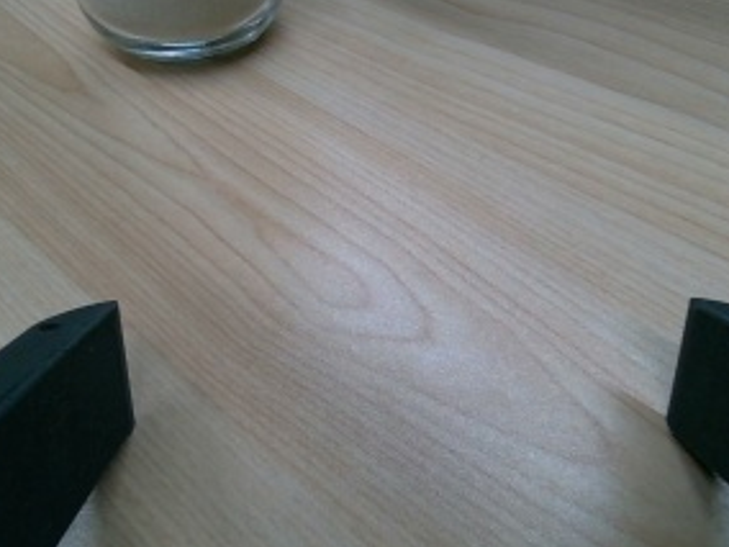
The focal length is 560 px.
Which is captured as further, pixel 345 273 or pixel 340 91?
pixel 340 91

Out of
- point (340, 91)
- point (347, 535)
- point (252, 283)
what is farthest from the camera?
point (340, 91)

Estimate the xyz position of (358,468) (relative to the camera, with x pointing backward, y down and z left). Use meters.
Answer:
(-0.067, 0.023, 0.001)

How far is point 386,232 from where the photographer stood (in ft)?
0.292

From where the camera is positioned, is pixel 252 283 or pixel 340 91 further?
pixel 340 91

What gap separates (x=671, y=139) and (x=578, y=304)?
0.046 m

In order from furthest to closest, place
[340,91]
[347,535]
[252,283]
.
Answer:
1. [340,91]
2. [252,283]
3. [347,535]

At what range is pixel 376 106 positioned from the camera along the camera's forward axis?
109mm

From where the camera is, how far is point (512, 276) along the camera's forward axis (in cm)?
8.5

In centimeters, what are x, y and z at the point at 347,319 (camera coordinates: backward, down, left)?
(-7.9, 0.7, 0.2)

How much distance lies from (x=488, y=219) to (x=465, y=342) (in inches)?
0.94

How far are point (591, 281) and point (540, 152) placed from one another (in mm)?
29

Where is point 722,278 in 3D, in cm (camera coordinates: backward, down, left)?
(-8.6, 0.1, -5.4)

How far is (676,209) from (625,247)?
0.046 ft

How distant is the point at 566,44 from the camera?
0.125 m

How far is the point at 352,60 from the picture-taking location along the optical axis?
118mm

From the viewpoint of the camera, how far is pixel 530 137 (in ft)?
0.343

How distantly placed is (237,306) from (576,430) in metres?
0.048

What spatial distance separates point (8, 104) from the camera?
0.106m

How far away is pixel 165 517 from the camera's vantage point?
0.062 m

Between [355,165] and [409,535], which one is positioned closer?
[409,535]

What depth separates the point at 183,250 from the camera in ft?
0.282
